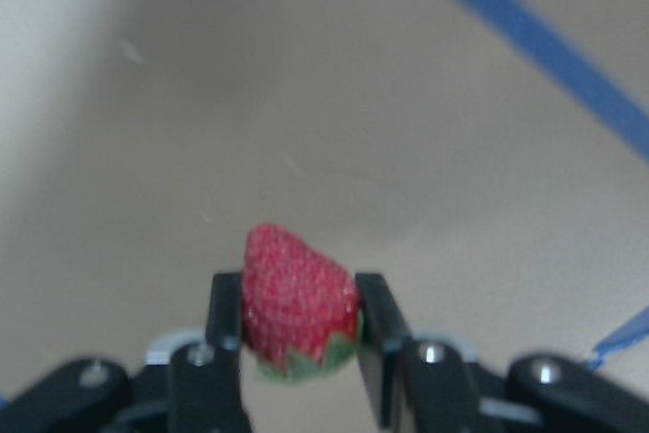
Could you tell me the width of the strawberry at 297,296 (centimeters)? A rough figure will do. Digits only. 3
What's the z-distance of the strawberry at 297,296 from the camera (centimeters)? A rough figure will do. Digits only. 13
